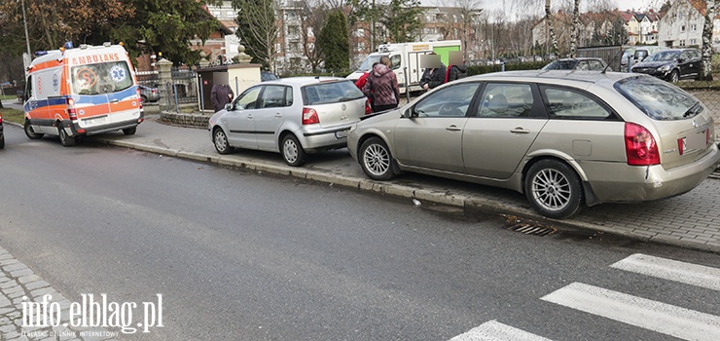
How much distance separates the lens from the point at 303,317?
4.43 m

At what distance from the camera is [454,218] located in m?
7.07

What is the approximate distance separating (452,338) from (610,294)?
4.91 feet

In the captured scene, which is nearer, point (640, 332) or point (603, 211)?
point (640, 332)

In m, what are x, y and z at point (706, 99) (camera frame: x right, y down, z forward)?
(9.23, -1.88, 15.55)

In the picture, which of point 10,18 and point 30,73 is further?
point 10,18

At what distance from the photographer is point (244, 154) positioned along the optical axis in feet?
41.8

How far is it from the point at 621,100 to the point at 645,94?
0.43 m

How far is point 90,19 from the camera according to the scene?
1265 inches

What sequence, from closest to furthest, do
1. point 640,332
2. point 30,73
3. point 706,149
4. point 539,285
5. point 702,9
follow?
point 640,332 < point 539,285 < point 706,149 < point 30,73 < point 702,9

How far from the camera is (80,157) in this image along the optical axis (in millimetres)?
14695

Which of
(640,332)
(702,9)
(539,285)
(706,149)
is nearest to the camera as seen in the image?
(640,332)

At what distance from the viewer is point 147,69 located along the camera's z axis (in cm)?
5362

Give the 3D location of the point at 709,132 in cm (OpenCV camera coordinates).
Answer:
(394, -42, 658)

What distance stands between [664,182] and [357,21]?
171ft

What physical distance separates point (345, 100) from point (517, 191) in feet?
14.4

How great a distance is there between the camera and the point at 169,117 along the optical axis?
21.5 metres

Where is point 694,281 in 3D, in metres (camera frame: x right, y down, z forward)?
(2.76, 0.91, 4.84)

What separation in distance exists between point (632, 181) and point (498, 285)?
2.13m

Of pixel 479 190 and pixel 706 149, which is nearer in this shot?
pixel 706 149

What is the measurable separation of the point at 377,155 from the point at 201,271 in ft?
12.9

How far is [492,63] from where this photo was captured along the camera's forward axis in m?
37.7

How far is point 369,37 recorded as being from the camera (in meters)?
59.0
